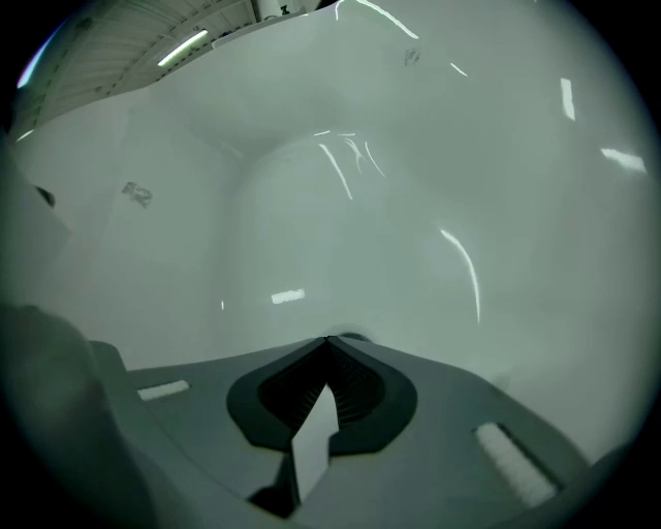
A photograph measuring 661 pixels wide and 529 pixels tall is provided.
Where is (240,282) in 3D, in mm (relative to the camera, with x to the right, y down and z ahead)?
(-180, 40, 287)

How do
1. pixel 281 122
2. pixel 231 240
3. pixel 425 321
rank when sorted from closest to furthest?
pixel 425 321 → pixel 231 240 → pixel 281 122

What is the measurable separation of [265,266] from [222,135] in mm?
573

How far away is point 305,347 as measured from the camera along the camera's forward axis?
0.305 ft

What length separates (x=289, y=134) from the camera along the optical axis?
50.4cm

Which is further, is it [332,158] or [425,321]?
[332,158]

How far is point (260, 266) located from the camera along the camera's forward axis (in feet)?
0.95

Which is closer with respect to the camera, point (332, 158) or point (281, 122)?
point (332, 158)

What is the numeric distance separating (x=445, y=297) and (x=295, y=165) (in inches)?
18.17

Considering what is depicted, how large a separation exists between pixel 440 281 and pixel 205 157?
669 mm

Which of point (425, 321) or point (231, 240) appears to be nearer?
point (425, 321)

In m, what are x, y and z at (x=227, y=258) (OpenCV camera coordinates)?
(-0.225, -0.009, 0.308)

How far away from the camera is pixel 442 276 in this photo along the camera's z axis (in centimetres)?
16.6

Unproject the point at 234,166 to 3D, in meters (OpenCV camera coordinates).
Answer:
(-0.346, -0.349, 0.465)

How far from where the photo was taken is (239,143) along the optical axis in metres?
0.47

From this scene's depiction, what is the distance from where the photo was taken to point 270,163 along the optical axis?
17.85 inches

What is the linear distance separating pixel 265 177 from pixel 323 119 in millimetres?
302

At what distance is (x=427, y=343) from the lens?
6.04 inches

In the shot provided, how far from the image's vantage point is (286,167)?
40.9 centimetres

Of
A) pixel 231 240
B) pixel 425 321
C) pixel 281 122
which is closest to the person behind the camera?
pixel 425 321

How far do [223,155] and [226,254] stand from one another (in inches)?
16.18

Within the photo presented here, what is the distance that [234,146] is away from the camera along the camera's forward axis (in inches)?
18.23

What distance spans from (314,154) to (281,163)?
11.3cm
